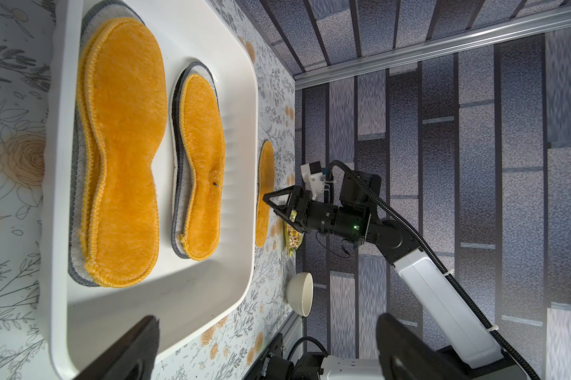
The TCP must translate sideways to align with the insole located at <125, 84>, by 12.6 cm to the left.
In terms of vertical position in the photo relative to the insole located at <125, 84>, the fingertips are further down.
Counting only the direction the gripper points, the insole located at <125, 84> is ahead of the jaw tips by 16.3 cm.
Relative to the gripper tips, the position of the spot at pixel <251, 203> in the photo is higher.
